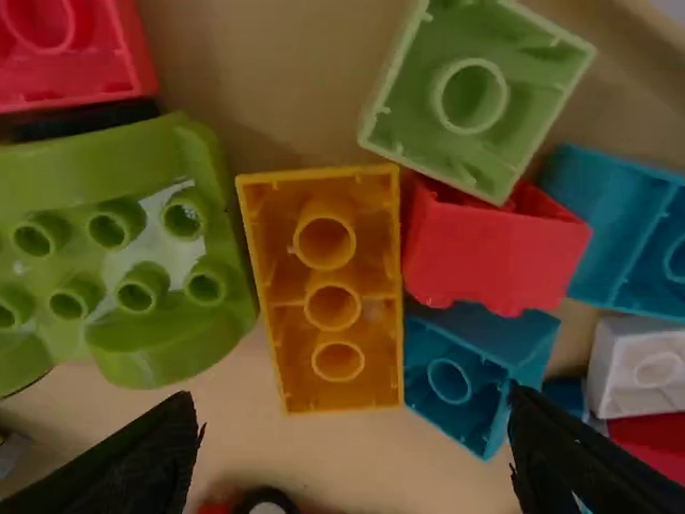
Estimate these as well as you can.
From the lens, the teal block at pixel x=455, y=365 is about 11.6 centimeters away.
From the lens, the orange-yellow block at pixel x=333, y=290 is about 10.3 centimeters away.
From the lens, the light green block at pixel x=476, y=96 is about 8.3 centimeters away.
